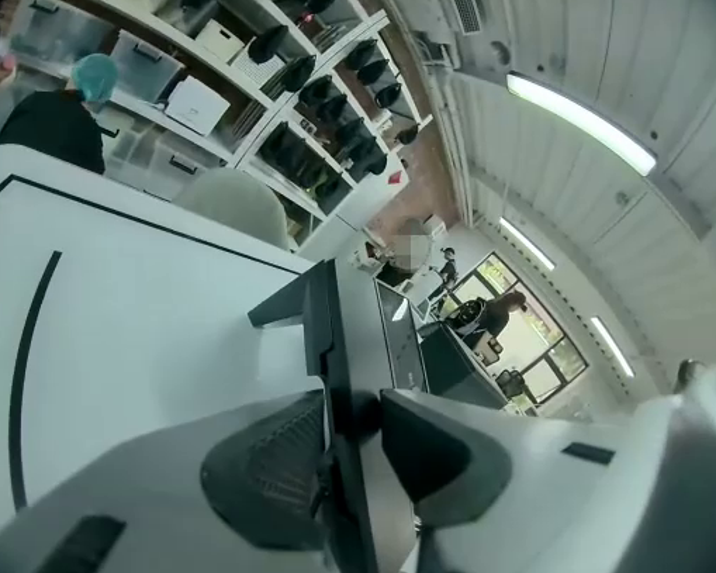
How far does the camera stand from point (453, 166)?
3.294 m

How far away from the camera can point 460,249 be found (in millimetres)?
4981

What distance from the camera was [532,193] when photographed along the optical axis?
257.5 cm

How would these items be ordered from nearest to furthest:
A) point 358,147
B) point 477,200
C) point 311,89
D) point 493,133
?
point 311,89 → point 358,147 → point 493,133 → point 477,200

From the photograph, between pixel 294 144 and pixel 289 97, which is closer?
pixel 289 97

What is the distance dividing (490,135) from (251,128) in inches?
121.51

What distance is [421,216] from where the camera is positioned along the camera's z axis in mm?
4366

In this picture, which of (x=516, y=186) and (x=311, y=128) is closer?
(x=311, y=128)

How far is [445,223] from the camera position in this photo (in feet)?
16.822

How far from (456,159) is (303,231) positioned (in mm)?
2769

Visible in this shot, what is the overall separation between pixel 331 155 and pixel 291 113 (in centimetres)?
59.0

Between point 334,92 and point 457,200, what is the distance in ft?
13.247

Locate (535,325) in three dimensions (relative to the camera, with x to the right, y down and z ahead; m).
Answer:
(3.987, 0.887, 3.965)

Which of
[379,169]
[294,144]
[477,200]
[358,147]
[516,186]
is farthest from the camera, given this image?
[477,200]

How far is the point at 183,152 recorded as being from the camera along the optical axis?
98.3cm

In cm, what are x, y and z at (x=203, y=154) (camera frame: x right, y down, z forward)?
(-104.8, -90.5, 110.6)

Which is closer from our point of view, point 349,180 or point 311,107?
point 311,107

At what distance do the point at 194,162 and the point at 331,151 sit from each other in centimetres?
120.3

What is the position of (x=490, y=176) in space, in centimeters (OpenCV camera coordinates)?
(238.5, -196.8, 322.9)

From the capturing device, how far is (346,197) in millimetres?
2064

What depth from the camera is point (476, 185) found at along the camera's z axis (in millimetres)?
3763

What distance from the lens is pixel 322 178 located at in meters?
1.718

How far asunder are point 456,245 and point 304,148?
15.079 ft
